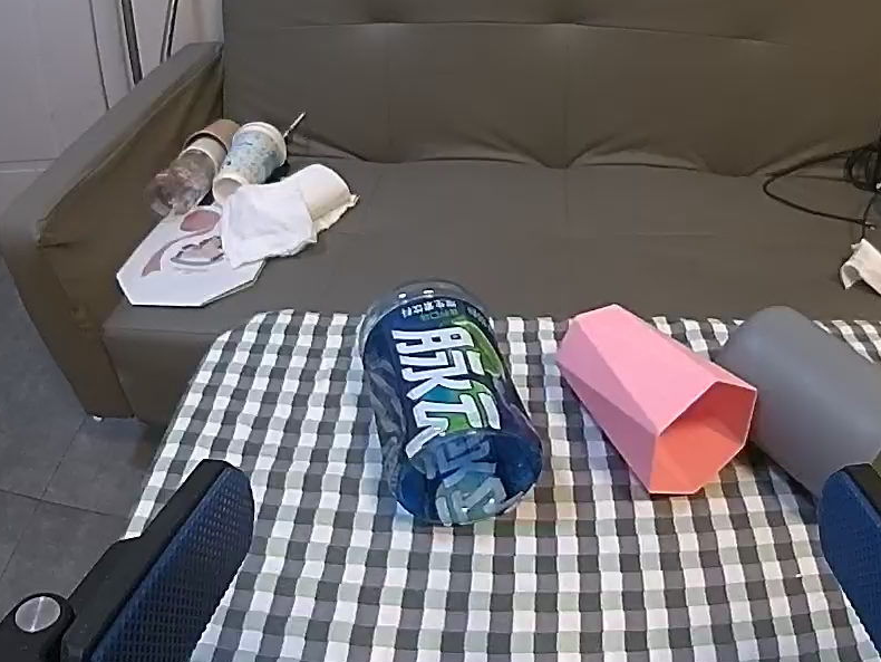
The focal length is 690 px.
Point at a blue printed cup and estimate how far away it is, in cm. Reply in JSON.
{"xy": [448, 418], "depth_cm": 27.3}
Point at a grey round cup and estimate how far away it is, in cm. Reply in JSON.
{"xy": [822, 393], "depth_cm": 30.1}
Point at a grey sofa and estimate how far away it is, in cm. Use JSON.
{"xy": [563, 89], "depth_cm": 107.9}
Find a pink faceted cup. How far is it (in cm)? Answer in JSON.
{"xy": [658, 413], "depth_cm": 29.2}
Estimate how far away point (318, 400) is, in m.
0.366
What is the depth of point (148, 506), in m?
0.288
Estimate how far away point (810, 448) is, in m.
0.300
